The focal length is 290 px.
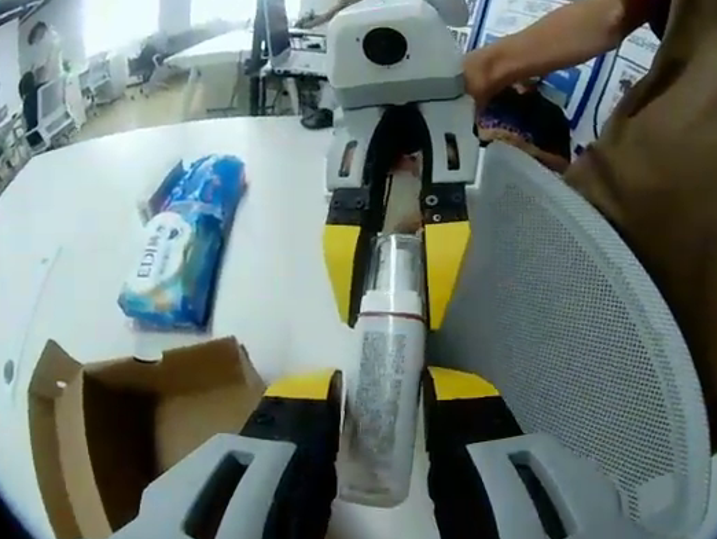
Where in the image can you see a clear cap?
(394, 271)

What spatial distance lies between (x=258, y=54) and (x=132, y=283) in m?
0.782

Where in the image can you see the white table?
[87,259]

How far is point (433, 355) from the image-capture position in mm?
317

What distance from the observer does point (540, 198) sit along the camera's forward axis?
0.222m

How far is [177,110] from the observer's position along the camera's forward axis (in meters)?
2.345

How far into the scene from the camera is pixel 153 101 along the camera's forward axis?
2542 millimetres

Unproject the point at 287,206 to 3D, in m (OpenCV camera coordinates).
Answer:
(-0.108, -0.093, 0.426)

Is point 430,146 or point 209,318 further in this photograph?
point 209,318

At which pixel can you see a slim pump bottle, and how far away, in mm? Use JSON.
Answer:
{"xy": [378, 387], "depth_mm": 103}

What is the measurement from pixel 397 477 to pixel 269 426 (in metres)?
0.055

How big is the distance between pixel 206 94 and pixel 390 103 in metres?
2.744

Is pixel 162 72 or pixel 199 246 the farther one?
pixel 162 72

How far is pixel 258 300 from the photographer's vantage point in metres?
0.319

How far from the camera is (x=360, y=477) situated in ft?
0.302

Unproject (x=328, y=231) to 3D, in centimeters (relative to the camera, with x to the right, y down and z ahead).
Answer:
(-1.5, -1.9, 14.4)

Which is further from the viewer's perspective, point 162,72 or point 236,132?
point 162,72

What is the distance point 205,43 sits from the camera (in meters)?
1.810

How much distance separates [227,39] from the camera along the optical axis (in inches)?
75.71

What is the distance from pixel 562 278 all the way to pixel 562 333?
1.87 inches
